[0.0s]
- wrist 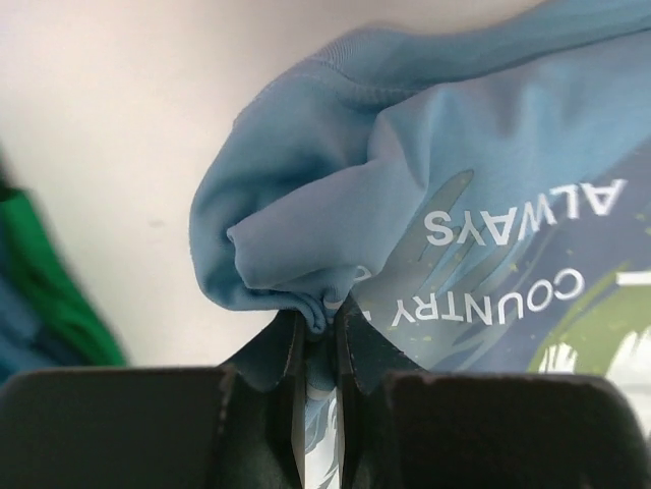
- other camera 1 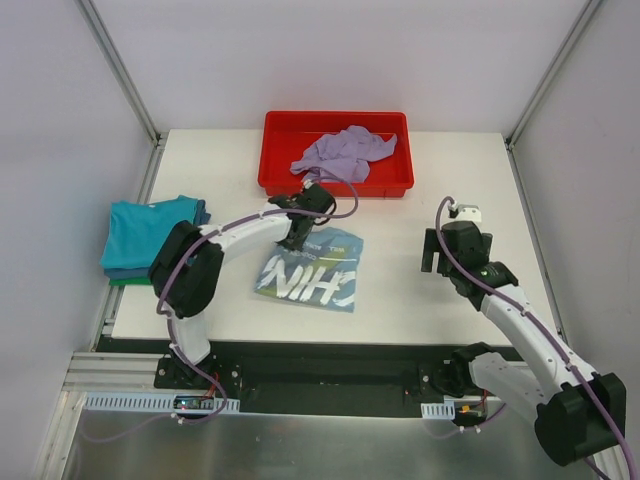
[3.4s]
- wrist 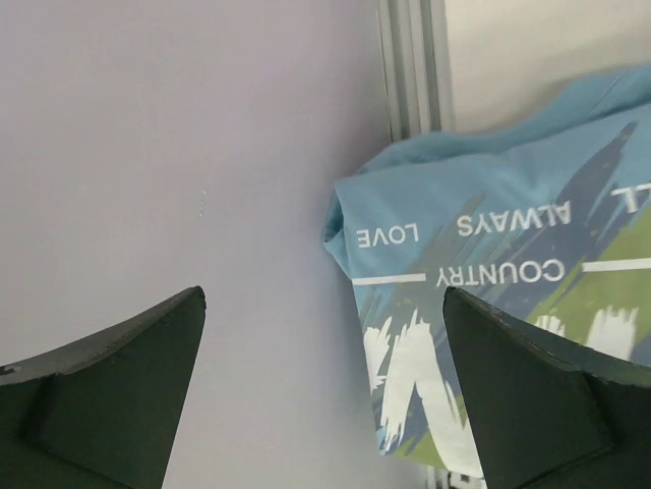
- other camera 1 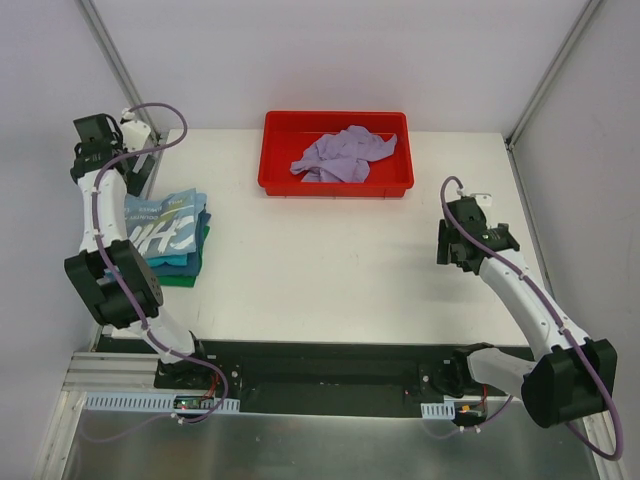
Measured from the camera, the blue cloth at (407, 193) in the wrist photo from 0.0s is 13.3 cm away.
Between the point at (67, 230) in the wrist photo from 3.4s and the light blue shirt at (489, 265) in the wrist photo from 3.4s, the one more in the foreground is the point at (67, 230) in the wrist photo from 3.4s.
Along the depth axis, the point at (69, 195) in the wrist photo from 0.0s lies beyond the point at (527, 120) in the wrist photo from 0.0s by 12.3 cm.
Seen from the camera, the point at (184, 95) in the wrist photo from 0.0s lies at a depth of 18.9 cm.
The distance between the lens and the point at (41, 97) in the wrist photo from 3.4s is 15.2 cm.
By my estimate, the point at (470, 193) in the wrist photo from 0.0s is 14.8 cm from the camera.
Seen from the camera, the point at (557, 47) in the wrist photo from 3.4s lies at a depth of 26.7 cm.
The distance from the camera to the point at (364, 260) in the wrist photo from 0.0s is 13.2 cm.
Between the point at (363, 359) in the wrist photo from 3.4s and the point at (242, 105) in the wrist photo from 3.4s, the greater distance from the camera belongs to the point at (363, 359) in the wrist photo from 3.4s.
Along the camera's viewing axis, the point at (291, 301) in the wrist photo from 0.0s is 12.7 cm out.
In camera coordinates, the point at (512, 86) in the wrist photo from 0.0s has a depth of 13.3 cm.
